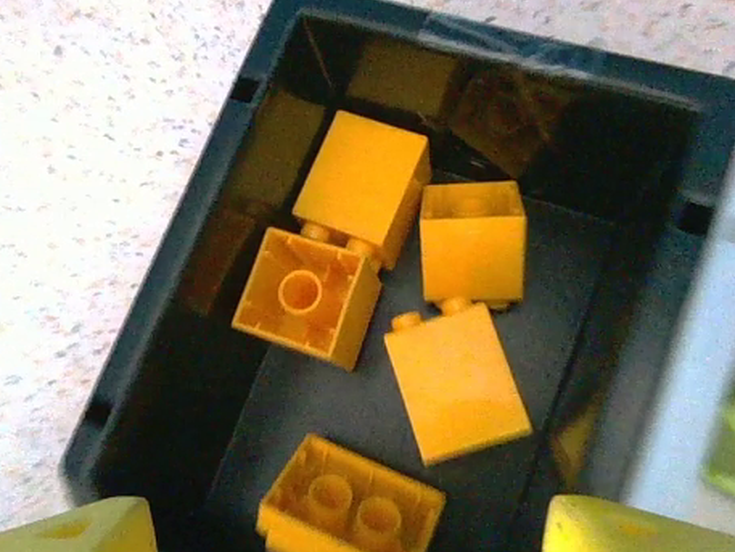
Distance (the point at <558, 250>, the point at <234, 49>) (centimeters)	15.5
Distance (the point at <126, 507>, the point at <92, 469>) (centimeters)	7.3
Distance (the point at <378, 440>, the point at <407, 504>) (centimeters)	2.8
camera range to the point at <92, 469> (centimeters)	14.6
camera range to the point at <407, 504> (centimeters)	18.6
